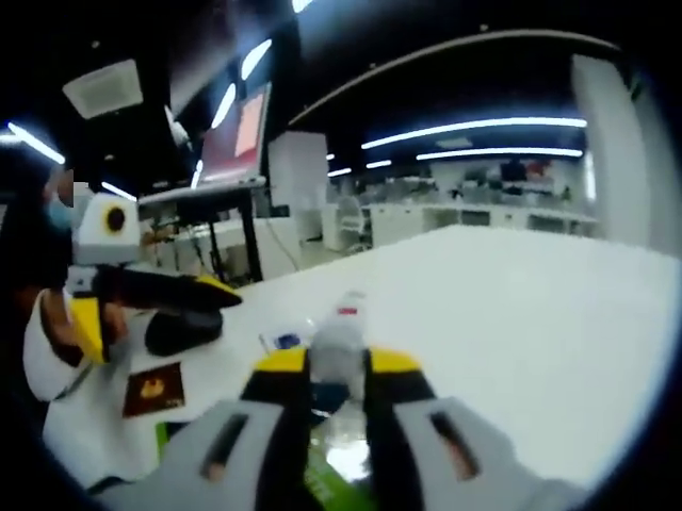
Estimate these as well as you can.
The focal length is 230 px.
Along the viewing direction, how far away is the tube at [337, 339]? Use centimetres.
about 12 cm
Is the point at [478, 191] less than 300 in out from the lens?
yes
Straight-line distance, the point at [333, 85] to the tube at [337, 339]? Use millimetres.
about 3900 mm
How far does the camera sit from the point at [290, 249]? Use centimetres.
about 192 cm
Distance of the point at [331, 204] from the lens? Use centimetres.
about 357 cm
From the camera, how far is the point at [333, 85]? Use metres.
about 2.88 m
